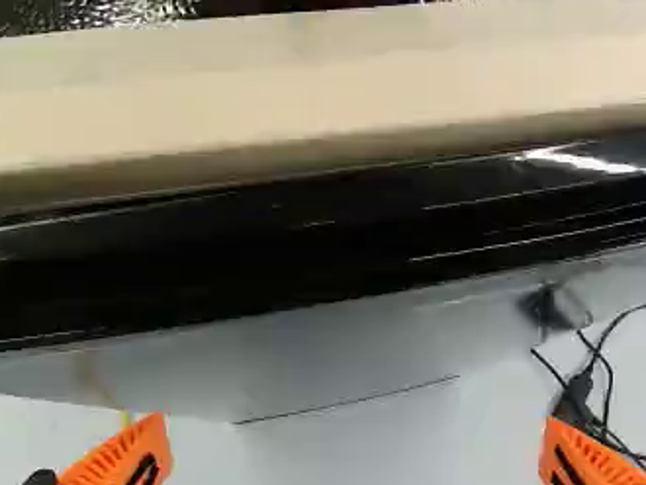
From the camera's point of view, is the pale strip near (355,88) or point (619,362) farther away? point (619,362)
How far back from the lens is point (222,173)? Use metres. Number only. 0.175
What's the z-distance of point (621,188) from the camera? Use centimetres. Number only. 17.4
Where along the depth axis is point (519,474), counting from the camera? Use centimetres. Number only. 84.3
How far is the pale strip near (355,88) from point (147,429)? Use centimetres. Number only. 13.9
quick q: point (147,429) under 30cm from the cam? Yes
